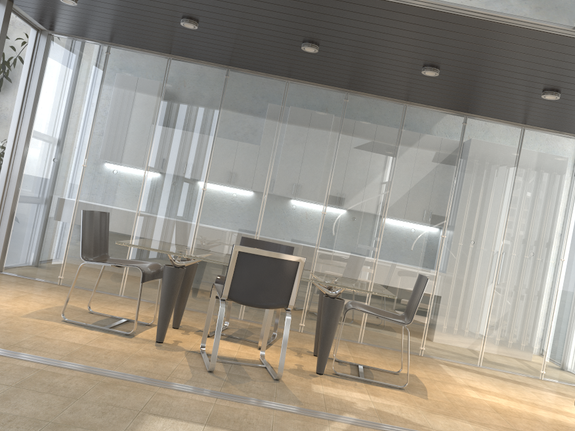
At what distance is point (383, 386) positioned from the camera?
468 cm

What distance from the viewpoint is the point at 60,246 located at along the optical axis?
20.9ft

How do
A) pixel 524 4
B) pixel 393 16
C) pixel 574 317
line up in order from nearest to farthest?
1. pixel 524 4
2. pixel 393 16
3. pixel 574 317

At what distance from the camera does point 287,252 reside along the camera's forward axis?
5.73 meters

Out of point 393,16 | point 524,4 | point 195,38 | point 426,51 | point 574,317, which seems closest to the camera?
point 524,4

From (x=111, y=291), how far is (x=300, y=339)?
214 cm

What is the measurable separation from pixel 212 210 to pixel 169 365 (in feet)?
8.19

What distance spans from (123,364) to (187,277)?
143cm

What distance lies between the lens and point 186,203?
20.9ft

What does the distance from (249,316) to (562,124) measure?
3.87 meters

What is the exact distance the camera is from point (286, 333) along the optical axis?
14.0ft

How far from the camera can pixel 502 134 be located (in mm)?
6369

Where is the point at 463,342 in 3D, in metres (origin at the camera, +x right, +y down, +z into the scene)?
(1.93, 1.38, 6.34)

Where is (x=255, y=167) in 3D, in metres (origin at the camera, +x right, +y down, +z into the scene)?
(-0.35, -0.53, 6.40)

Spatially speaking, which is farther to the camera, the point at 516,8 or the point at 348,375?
the point at 348,375

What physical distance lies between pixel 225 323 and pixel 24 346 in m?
2.22

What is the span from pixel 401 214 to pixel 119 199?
309 centimetres

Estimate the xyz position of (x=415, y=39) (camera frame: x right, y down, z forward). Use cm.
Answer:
(97, -134, 437)

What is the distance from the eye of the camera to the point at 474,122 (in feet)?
20.8

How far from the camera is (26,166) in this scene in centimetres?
644

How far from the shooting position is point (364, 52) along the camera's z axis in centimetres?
493

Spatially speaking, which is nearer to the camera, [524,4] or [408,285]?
[524,4]

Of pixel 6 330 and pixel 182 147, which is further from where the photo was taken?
pixel 182 147
